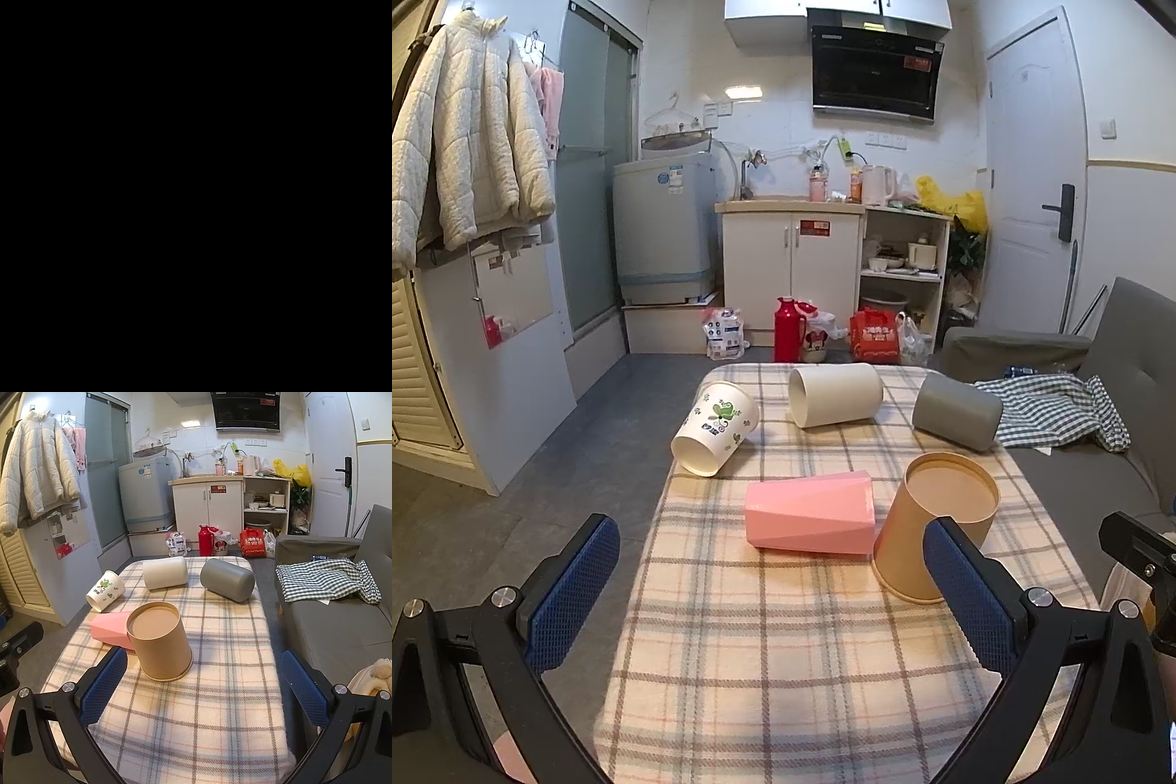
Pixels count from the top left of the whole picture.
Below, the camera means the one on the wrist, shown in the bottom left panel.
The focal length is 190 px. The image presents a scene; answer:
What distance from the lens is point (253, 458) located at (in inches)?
59.43

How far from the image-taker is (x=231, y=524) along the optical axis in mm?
1820

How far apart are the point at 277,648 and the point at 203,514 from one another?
4.875 feet

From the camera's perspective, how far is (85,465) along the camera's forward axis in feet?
3.566

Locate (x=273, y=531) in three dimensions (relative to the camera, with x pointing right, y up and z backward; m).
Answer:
(0.878, 0.654, -1.927)

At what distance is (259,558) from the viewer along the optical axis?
1.750 meters

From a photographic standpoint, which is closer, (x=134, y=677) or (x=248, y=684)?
(x=248, y=684)

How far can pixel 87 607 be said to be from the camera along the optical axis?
1335mm

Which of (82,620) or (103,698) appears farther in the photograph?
(82,620)

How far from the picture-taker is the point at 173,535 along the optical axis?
1.871 meters

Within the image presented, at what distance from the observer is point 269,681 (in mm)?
225

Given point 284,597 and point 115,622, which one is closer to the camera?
point 115,622

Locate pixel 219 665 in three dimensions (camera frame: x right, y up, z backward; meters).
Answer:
(0.035, -0.117, -0.263)

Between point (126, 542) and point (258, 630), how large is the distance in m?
2.049

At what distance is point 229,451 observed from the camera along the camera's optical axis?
1713mm

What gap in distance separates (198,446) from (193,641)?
228.0 cm

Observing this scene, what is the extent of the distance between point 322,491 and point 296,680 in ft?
6.549
